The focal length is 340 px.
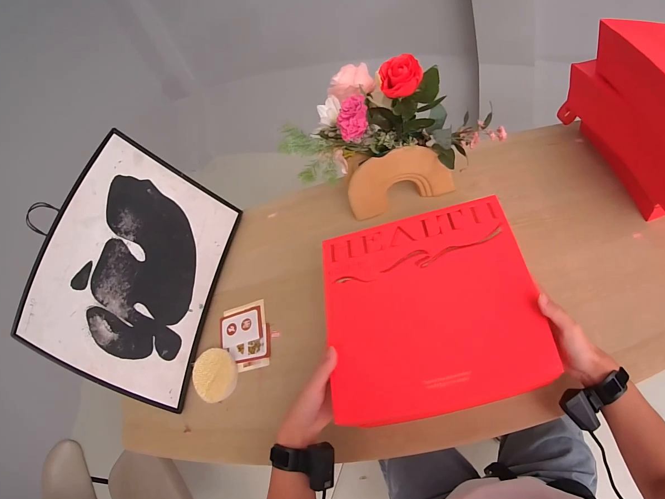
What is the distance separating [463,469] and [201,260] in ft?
2.316

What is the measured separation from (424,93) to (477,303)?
0.286 meters

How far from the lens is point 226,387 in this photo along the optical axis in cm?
60.3

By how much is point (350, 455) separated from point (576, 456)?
435 mm

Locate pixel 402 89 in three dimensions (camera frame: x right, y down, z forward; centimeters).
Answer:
(7.8, -19.1, 36.9)

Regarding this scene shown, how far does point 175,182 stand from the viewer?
2.353 feet

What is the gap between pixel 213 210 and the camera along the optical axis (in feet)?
2.508

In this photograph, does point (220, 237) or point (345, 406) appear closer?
point (345, 406)

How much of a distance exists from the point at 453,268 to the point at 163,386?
0.589 meters

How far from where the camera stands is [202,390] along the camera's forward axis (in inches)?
23.92

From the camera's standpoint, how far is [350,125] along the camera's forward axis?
47.9cm

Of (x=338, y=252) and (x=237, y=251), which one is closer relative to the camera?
(x=338, y=252)

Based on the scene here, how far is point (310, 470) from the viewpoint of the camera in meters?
0.388

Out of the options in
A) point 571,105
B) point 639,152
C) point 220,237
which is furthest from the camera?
point 220,237

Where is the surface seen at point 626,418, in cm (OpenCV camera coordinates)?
(35.5, 21.9, 26.6)

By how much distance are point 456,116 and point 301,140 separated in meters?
1.025

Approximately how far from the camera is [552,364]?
1.066ft

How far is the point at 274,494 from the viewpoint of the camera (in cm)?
37.8

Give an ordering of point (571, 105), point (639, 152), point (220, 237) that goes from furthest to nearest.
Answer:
point (220, 237) > point (571, 105) > point (639, 152)

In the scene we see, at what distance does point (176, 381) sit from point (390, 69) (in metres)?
0.668

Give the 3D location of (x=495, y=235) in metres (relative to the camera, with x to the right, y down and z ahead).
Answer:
(0.232, -0.021, 0.451)

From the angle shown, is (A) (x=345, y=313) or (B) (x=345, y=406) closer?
(B) (x=345, y=406)

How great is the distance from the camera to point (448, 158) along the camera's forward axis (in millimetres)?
536
